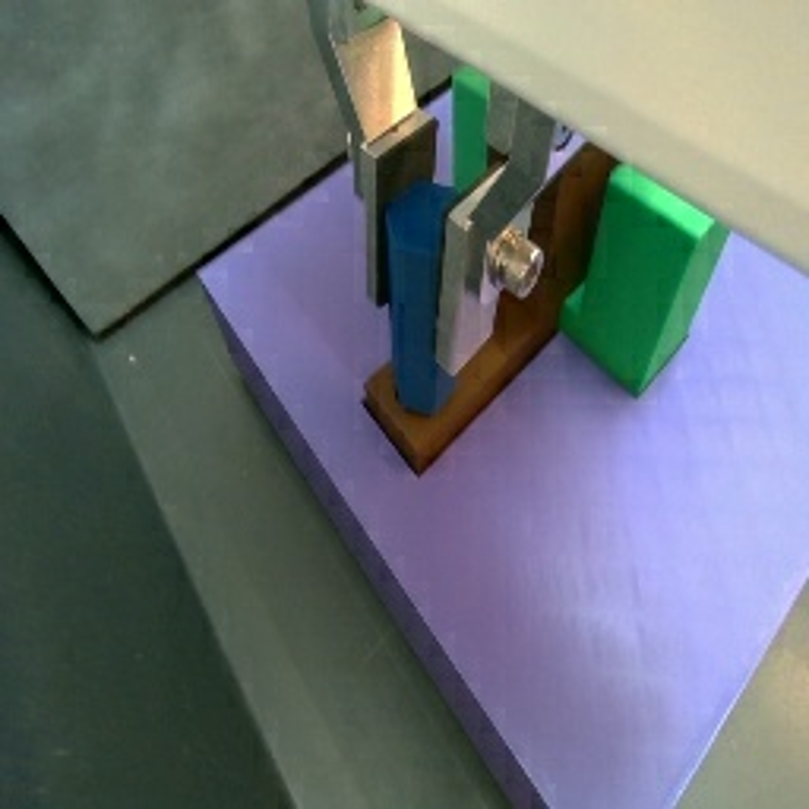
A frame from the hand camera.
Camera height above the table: 20.2 centimeters
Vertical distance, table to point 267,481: 0.0 centimeters
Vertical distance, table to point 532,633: 5.2 centimeters
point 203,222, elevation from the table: 1.5 centimeters
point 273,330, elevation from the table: 5.3 centimeters
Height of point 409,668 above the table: 0.0 centimeters
